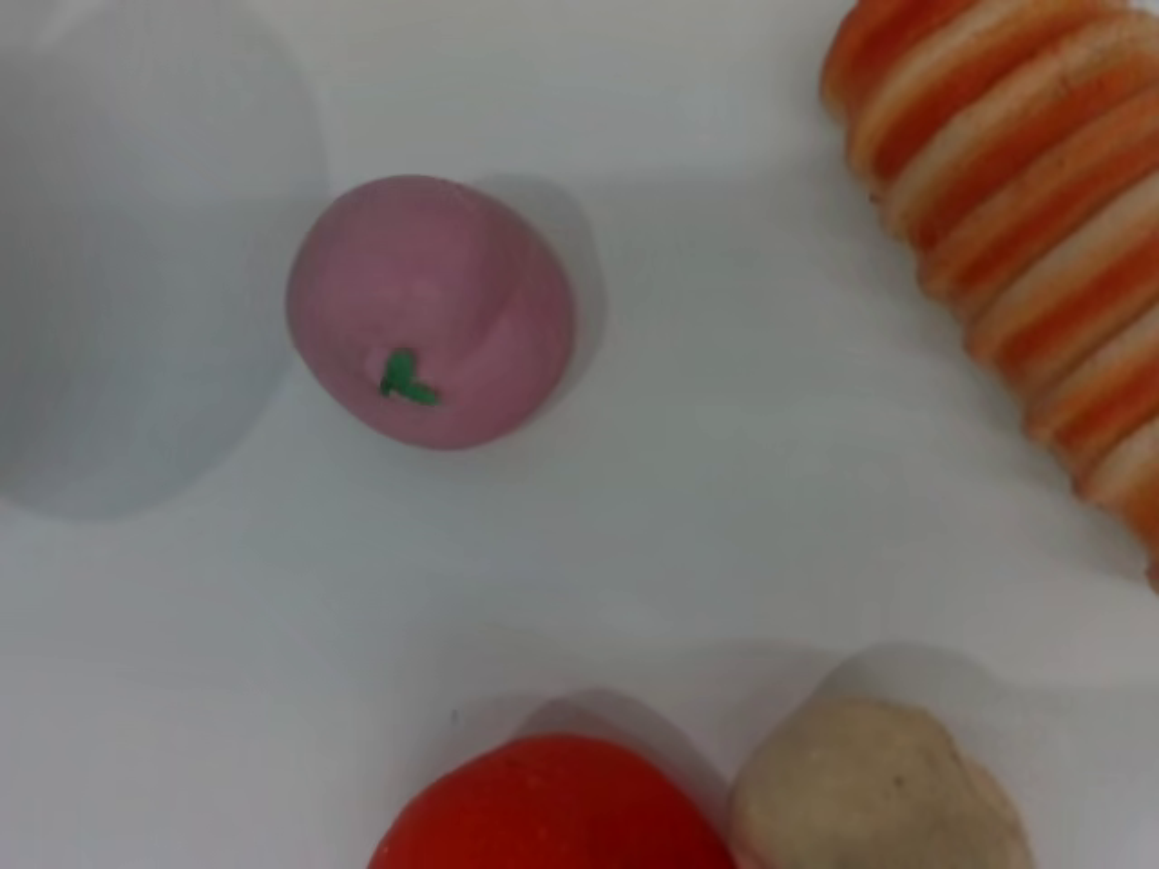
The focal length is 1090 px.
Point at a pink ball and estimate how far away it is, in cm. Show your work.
Pixel: (431, 314)
Endpoints: (329, 208), (534, 413)
Span in pixels = √((534 − 329)² + (413 − 208)²) = 290 px
Physical span ≈ 6.4 cm
Distance from the camera = focal length × physical span ÷ span in pixels = 1090 × 6.4 ÷ 290 = 24.1 cm
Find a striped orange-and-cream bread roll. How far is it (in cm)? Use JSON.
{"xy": [1015, 201], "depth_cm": 19.9}
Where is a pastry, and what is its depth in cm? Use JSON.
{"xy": [882, 793], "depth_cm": 19.5}
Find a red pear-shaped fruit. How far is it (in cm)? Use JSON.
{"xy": [553, 821], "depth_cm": 21.3}
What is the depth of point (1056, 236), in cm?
19.6
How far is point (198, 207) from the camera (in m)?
0.316
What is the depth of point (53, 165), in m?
0.339
